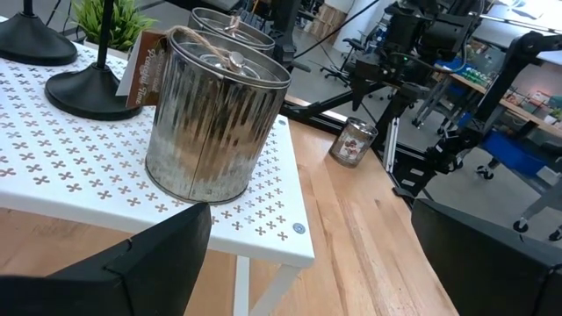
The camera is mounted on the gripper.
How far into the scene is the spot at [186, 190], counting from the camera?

Roughly 18.1 cm.

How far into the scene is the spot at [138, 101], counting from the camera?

Roughly 18.2 cm.

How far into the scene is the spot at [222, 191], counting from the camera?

Roughly 18.9 cm.

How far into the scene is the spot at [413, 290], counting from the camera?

Roughly 40.5 cm.

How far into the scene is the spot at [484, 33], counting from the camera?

Roughly 492.3 cm.

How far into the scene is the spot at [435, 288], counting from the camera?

Roughly 42.9 cm.

